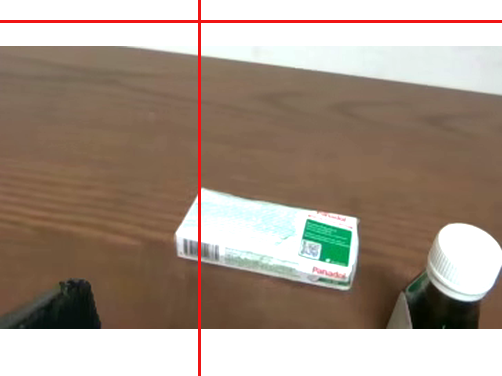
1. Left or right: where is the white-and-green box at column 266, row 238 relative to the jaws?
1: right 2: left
2
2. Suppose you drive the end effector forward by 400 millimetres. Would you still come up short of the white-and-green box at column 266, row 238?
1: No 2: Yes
1
